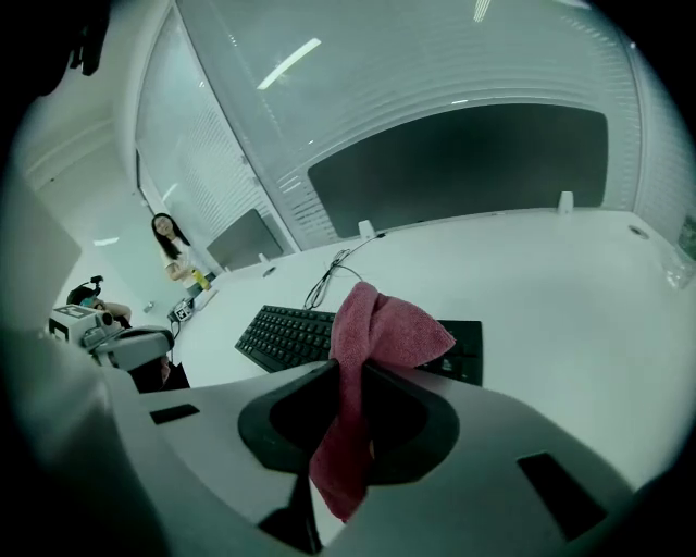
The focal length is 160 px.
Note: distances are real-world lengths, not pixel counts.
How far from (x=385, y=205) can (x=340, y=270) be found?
0.21m

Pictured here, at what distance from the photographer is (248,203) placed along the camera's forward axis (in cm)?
61.4

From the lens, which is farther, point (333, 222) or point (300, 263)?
point (300, 263)

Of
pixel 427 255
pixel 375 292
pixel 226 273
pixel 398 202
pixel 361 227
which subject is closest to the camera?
pixel 375 292

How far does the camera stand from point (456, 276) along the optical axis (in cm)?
24.1

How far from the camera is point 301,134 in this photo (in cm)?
37.2

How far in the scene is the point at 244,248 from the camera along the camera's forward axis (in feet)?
2.57

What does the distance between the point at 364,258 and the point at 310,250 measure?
303mm

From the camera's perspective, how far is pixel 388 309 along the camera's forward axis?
0.380 feet

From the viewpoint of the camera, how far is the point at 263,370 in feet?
0.82

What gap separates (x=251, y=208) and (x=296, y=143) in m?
0.37

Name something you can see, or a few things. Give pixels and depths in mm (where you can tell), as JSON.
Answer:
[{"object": "person", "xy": [175, 249]}, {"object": "keyboard", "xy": [288, 333], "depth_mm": 272}, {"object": "cloth", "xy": [374, 325], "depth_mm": 109}]

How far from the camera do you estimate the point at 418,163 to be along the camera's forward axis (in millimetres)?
310

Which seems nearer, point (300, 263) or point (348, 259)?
point (348, 259)

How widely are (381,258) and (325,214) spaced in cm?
27.8

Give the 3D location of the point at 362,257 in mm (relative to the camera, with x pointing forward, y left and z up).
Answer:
(417, -29, 59)

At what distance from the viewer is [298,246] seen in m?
0.68

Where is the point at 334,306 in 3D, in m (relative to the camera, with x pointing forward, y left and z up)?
(0.314, 0.033, -0.050)
